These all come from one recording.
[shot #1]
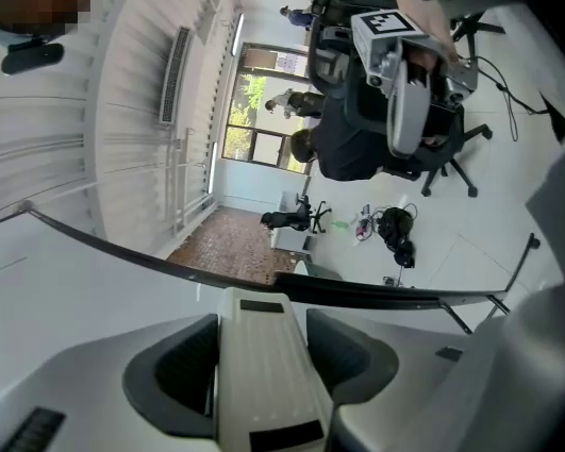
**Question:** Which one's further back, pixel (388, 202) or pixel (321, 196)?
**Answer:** Pixel (321, 196).

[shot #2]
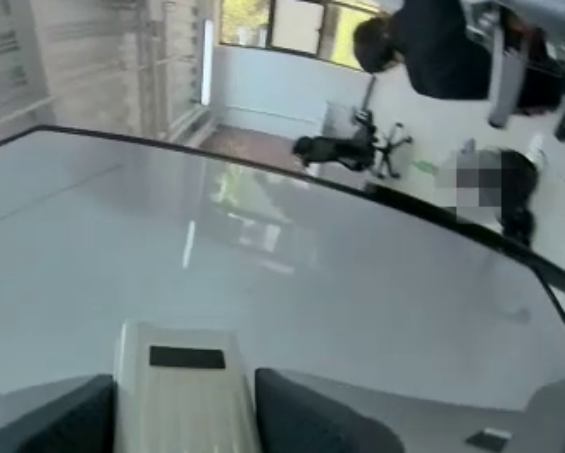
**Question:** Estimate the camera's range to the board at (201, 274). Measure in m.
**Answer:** ~0.19 m.

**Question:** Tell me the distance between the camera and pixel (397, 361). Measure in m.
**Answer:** ~0.19 m.

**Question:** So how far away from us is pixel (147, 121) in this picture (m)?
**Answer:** ~2.93 m.

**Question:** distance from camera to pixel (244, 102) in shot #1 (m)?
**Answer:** ~4.19 m.

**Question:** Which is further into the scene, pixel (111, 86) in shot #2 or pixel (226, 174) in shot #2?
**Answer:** Pixel (111, 86) in shot #2.

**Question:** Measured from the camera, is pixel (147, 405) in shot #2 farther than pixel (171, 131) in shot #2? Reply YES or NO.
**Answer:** NO.

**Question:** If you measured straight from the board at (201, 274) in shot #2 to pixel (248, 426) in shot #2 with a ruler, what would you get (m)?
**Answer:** ~0.13 m.

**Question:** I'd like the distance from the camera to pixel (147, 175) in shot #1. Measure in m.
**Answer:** ~1.96 m.

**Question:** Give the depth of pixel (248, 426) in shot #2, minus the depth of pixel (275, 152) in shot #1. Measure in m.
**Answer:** -4.71 m.

